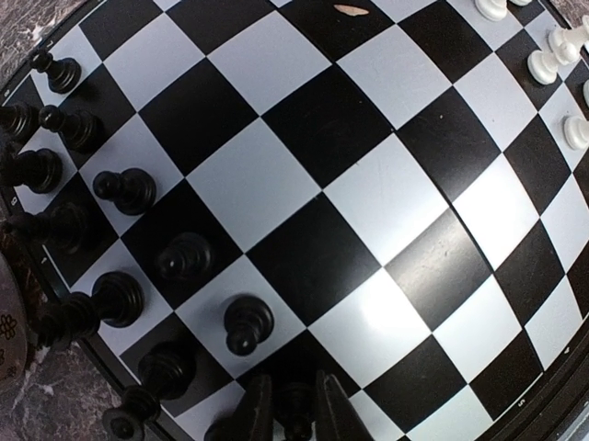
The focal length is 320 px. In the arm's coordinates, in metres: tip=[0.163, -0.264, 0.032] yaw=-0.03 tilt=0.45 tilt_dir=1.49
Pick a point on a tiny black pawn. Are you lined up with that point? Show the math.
Tiny black pawn: at (64, 73)
Going straight down, the gripper lands at: (293, 389)
Offset right in the picture ≈ -0.086 m
Offset up in the picture ≈ 0.113 m
Picture right, in the arm's axes = (cos(yaw), sin(yaw)) = (cos(-0.03), sin(-0.03)) = (1.000, -0.030)
Picture up, in the arm's axes = (-sin(yaw), cos(yaw)) = (0.030, 1.000)
Move = offset right × picture right + offset up × picture up = -0.086 × (1.000, -0.030) + 0.113 × (0.030, 1.000) = (-0.083, 0.116) m
Target = tip + move = (0.163, -0.264) + (-0.083, 0.116) = (0.080, -0.148) m
Length of the move = √((-0.083)² + 0.116²) = 0.143 m
Lined up (within 0.02 m)? 0.143 ≥ 0.02, so no
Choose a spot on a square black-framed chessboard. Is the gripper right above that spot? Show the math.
Square black-framed chessboard: at (375, 170)
Going straight down, the gripper lands at: (293, 389)
Offset right in the picture ≈ 0.027 m
Offset up in the picture ≈ 0.071 m
Picture right, in the arm's axes = (cos(yaw), sin(yaw)) = (cos(-0.03), sin(-0.03)) = (1.000, -0.030)
Picture up, in the arm's axes = (-sin(yaw), cos(yaw)) = (0.030, 1.000)
Move = offset right × picture right + offset up × picture up = 0.027 × (1.000, -0.030) + 0.071 × (0.030, 1.000) = (0.029, 0.070) m
Target = tip + move = (0.163, -0.264) + (0.029, 0.070) = (0.192, -0.194) m
Length of the move = √(0.029² + 0.070²) = 0.076 m
Lined up (within 0.02 m)? 0.076 ≥ 0.02, so no
